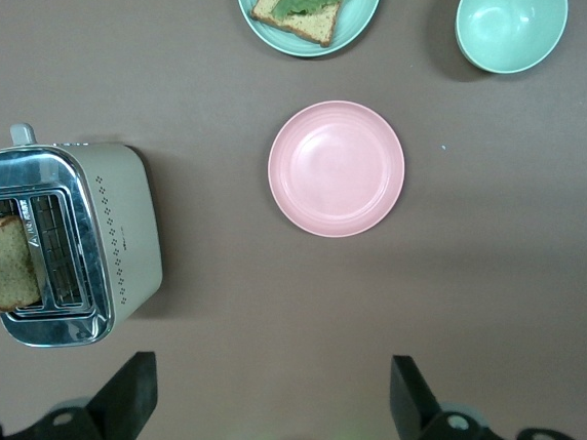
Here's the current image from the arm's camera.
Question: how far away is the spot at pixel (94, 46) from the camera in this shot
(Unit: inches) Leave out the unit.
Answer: 23.5

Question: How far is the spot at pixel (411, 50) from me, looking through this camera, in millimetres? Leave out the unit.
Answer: 562

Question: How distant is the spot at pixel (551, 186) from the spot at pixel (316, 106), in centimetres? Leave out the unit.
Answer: 36.7

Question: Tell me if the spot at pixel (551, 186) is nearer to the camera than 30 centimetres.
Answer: No.

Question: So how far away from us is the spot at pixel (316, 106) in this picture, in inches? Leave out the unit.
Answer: 22.7

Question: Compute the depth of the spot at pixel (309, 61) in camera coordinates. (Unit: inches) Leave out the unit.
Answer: 22.7

